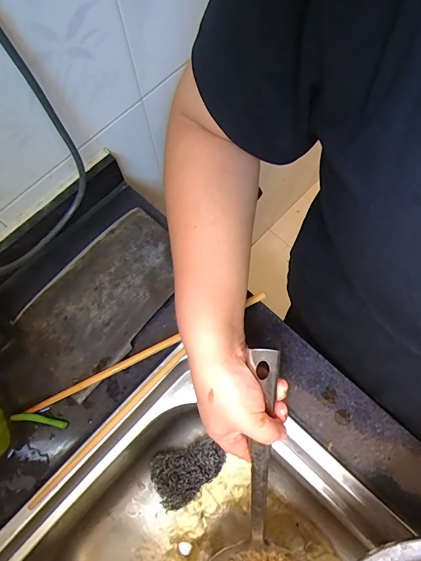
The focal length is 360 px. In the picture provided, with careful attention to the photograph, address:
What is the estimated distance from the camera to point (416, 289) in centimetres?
18.0

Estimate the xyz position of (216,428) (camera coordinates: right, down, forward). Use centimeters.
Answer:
(0.5, 11.8, 29.2)

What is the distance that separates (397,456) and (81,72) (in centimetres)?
45.6

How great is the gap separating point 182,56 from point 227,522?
58.3cm

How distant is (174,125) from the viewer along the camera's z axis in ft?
1.042

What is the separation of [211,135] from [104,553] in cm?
52.1

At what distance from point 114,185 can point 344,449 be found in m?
0.378

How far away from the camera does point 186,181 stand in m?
0.299

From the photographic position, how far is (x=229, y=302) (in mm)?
292

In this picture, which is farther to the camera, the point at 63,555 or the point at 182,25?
the point at 63,555

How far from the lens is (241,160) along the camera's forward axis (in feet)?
1.023

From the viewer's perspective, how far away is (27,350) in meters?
0.383

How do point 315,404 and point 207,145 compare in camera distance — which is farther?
point 315,404

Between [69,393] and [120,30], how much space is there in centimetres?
34.6

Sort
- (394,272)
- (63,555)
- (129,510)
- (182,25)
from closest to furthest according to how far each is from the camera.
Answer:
1. (394,272)
2. (182,25)
3. (63,555)
4. (129,510)

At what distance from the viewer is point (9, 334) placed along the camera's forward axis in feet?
1.262

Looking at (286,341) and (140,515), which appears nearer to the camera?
(286,341)

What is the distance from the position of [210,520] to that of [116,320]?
313 mm

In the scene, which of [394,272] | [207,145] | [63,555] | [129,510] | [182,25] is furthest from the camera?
[129,510]

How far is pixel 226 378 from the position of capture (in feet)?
0.898

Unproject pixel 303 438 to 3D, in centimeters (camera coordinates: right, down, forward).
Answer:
(8.9, 15.2, 35.1)

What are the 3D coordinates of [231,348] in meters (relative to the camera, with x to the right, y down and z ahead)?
(0.017, 0.054, 0.288)

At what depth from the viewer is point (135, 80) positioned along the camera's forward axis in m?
0.376
